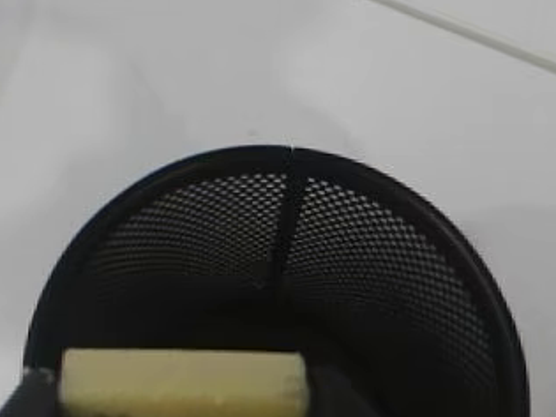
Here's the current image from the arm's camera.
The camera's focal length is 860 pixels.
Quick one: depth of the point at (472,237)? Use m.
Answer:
0.265 m
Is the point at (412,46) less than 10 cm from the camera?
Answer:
no
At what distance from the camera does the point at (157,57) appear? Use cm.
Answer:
28.3 cm
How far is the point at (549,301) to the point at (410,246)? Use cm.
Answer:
10.7 cm
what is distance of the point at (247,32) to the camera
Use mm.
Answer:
288 mm
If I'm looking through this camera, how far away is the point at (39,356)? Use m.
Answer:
0.146 m
